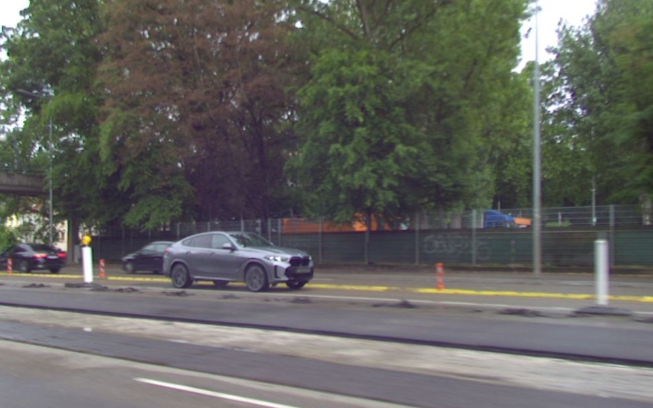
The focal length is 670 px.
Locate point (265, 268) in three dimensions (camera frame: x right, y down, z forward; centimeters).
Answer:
(-172, 175, 1862)

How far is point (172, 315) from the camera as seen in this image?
1378 cm

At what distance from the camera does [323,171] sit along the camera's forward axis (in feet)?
99.7

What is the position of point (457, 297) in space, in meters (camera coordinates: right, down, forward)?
(3.23, 2.30, 17.15)

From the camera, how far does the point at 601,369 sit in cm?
807

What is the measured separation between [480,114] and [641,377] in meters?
25.8

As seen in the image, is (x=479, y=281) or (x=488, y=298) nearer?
(x=488, y=298)

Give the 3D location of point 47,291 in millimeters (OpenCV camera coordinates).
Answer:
(-10046, 3035, 22835)

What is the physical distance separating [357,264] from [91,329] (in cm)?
1914

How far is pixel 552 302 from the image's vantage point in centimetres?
1563

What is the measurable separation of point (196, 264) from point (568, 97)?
7298cm

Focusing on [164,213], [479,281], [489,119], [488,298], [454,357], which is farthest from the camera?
[164,213]

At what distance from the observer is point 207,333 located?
37.8 feet

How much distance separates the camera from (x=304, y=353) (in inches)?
366

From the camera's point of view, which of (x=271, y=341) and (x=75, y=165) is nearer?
(x=271, y=341)

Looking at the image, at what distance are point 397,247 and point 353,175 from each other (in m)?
4.04

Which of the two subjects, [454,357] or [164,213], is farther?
[164,213]

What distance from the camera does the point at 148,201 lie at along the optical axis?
36844 millimetres

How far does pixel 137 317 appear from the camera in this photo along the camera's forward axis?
44.4ft

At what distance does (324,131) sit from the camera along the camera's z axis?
27.7 metres

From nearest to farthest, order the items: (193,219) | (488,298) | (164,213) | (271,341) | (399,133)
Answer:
(271,341)
(488,298)
(399,133)
(164,213)
(193,219)

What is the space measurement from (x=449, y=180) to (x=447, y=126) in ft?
7.09

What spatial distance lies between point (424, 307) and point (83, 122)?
29422mm
